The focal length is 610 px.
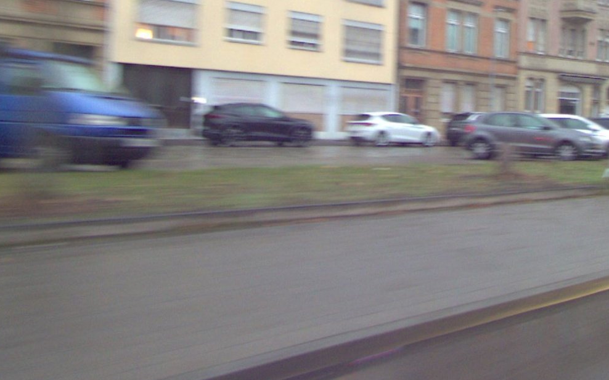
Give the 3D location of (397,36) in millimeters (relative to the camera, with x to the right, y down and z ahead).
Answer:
(4587, -7312, 29455)

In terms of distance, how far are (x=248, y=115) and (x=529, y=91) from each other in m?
26.3

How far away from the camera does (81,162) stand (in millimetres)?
9710

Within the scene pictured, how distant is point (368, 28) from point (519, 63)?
11289 mm

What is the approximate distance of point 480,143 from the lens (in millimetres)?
17849

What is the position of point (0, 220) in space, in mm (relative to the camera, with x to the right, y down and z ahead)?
(-2783, 258, 5922)

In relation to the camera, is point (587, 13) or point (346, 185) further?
point (587, 13)

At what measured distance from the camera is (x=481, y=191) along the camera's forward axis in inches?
352

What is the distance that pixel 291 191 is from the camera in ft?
26.3

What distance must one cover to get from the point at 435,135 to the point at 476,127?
337 inches

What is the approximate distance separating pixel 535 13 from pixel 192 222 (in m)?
33.5

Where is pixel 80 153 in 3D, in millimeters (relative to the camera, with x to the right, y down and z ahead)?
(-3278, -539, 9267)

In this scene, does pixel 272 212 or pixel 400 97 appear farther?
pixel 400 97

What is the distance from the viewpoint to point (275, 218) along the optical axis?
7138 mm

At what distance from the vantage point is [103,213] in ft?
20.9

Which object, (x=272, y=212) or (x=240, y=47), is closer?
(x=272, y=212)

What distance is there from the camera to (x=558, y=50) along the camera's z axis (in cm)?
3601

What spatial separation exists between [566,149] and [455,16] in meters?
17.2

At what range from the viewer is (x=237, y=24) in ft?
81.9

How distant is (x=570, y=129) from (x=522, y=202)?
877 centimetres

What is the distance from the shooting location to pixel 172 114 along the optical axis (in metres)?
26.6

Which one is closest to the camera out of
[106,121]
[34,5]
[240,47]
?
[106,121]

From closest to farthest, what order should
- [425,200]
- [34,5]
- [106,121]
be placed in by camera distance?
[425,200] < [106,121] < [34,5]
